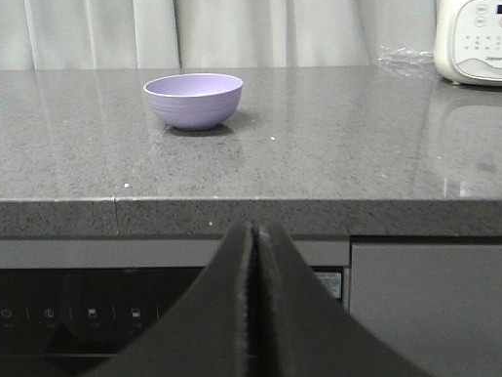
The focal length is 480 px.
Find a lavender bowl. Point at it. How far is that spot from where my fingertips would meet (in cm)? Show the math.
Where the fingertips would meet: at (256, 257), depth ≈ 12.0 cm
Lavender bowl: at (191, 102), depth ≈ 59.0 cm
Ahead = object depth − fingertip depth = 59.0 − 12.0 = 47.0 cm
Right of the fingertips ≈ -7.8 cm
Down from the fingertips ≈ -7.2 cm
Distance = √(ahead² + right² + down²) = √(47.0² + (-7.8)² + (-7.2)²) = 48.2 cm
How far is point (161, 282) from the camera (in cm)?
50.4
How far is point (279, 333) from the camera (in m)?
0.073
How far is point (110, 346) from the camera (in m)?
0.534
